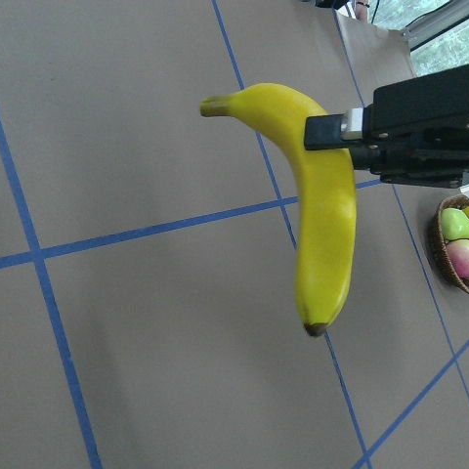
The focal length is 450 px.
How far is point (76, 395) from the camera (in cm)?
41.7
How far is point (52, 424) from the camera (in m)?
0.40
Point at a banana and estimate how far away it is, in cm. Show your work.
Pixel: (272, 107)
Edges: (252, 86), (349, 287)
Size in the image = √((349 - 252)² + (287 - 86)²) = 223 px
True size ≈ 17.0 cm
Depth = focal length · true size / size in the image = 450 · 17.0 / 223 = 34.3 cm
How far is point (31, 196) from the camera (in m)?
0.43
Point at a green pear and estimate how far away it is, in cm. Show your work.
Pixel: (458, 227)
Edges: (459, 210), (459, 238)
Size in the image = 238 - 210 = 28 px
True size ≈ 6.2 cm
Depth = focal length · true size / size in the image = 450 · 6.2 / 28 = 99.6 cm
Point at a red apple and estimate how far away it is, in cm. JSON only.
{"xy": [463, 251], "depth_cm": 96.9}
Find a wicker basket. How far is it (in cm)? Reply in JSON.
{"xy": [460, 200], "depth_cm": 106.1}
